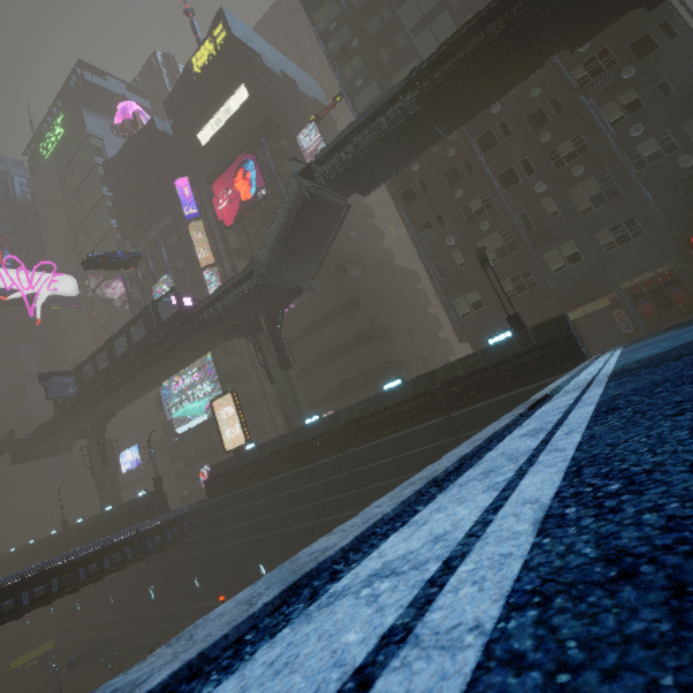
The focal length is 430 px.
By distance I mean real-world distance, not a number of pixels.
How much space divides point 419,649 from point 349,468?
22.5 metres

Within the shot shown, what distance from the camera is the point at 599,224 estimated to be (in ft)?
85.9

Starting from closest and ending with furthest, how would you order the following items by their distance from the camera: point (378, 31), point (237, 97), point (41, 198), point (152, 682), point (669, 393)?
point (152, 682)
point (669, 393)
point (378, 31)
point (237, 97)
point (41, 198)

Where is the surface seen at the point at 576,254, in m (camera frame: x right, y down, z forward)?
(13.18, -5.37, 25.66)

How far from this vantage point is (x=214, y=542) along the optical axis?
92.3 feet

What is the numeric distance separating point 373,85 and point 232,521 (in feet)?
107

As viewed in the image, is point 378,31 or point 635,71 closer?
point 635,71

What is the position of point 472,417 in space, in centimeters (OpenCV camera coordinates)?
(531, 298, 1905)

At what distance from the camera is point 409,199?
30876 millimetres

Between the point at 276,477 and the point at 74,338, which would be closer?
the point at 276,477

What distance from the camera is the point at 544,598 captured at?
905mm

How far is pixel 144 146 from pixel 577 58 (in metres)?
45.9

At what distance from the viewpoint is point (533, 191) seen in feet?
87.1

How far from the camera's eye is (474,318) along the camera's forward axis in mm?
28698

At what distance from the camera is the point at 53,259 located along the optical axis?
7186 centimetres

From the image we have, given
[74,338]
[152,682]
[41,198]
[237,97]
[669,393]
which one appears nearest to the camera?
[152,682]

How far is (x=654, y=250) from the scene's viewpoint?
24.9m

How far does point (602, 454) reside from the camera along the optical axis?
1.87 metres

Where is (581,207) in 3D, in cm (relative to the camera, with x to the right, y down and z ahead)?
(1409, -845, 2664)

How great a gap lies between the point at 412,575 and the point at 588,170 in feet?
101

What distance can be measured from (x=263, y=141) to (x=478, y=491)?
40.9 meters

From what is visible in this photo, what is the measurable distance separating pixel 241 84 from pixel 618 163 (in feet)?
110
